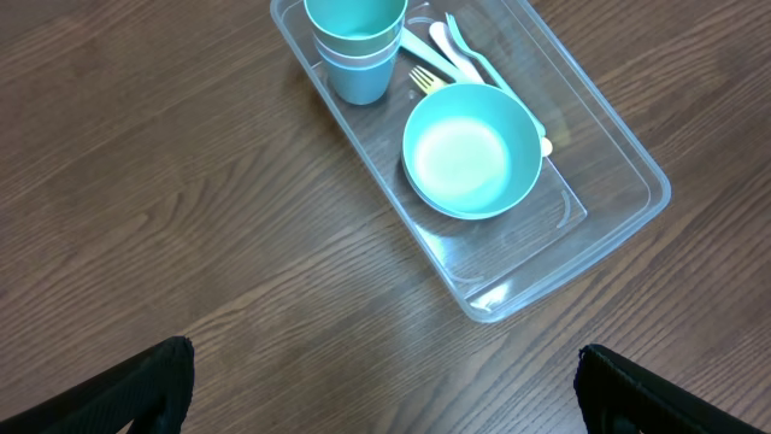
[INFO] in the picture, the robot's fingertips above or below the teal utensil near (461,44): below
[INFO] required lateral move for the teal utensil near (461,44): right
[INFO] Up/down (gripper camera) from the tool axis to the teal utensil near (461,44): up
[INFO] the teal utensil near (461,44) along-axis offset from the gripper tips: 37.6 cm
